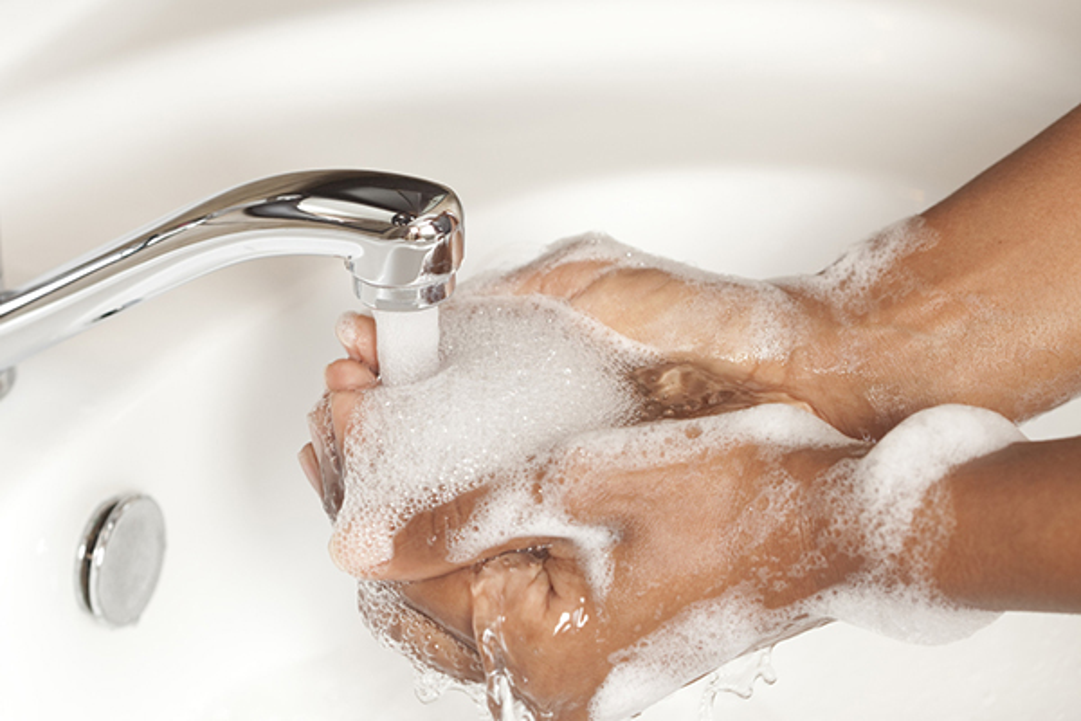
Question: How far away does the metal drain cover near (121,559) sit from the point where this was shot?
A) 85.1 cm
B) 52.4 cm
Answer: B

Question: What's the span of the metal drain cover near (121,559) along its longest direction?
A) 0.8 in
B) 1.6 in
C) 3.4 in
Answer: B

